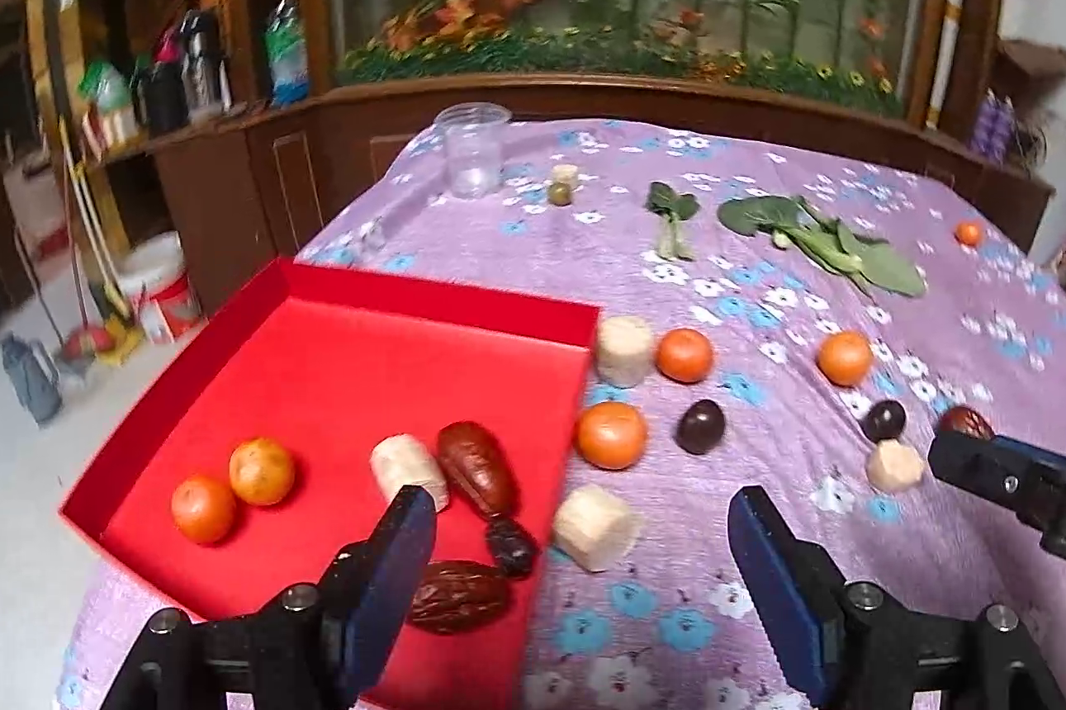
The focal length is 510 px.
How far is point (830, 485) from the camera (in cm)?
23.8
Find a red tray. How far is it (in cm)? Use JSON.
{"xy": [329, 362], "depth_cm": 28.5}
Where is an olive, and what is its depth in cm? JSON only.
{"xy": [701, 426], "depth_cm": 24.9}
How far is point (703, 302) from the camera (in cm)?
36.5
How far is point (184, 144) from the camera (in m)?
1.06
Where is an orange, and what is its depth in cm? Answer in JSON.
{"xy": [843, 358], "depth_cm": 28.7}
